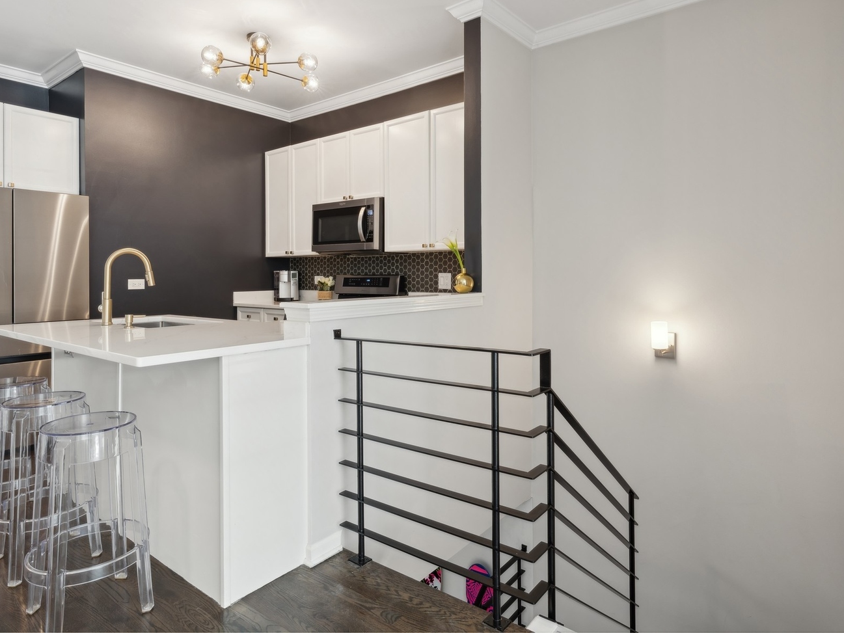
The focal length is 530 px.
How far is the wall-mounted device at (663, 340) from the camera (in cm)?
306.2
